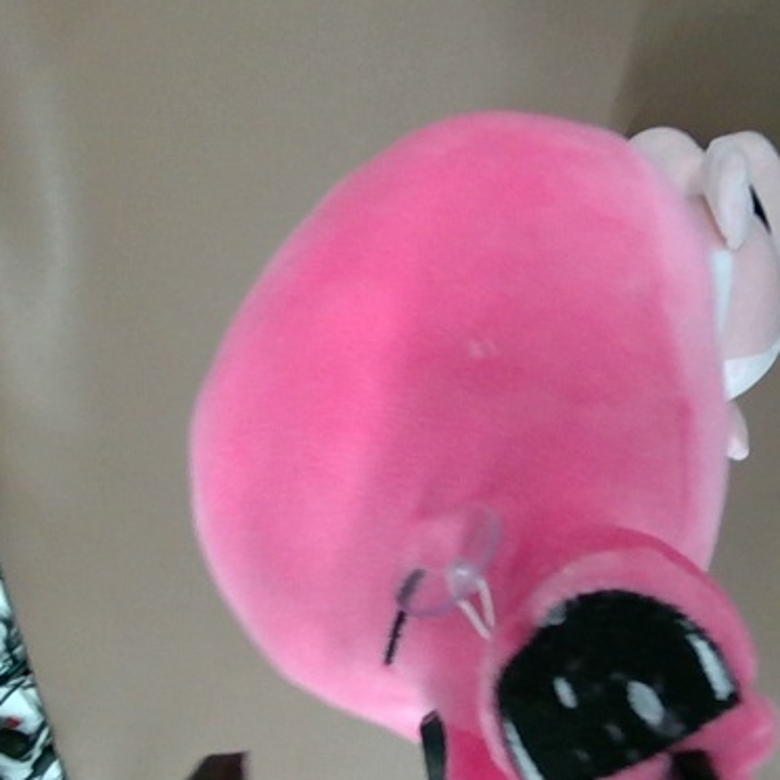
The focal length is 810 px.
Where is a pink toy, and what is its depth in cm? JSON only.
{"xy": [465, 421], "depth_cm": 16.9}
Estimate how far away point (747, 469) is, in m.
0.63
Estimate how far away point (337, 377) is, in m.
0.17
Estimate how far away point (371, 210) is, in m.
0.17
